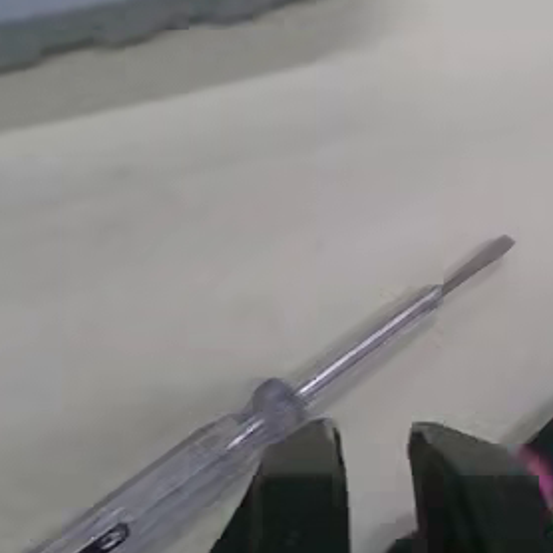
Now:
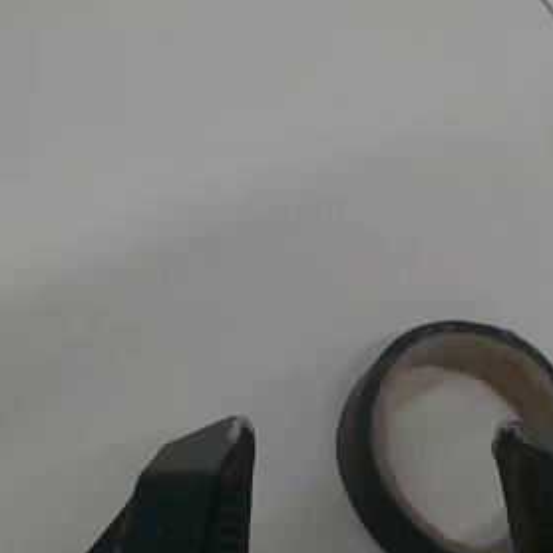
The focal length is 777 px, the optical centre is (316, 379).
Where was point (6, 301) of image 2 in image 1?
out of view
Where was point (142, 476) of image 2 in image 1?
on the gripper
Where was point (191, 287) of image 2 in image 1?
out of view
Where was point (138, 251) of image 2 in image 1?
out of view
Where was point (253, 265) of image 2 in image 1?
out of view
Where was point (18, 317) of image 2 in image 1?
out of view
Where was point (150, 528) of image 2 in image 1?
on the gripper
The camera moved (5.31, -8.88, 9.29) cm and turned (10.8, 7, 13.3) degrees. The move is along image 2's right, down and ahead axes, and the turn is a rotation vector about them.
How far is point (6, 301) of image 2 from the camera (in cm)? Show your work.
In image 1: out of view, so can't triangulate
Estimated depth ~ 12.3 cm
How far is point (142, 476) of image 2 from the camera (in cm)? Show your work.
In image 1: it moves with the camera, so can't triangulate
Estimated depth ~ 7.3 cm
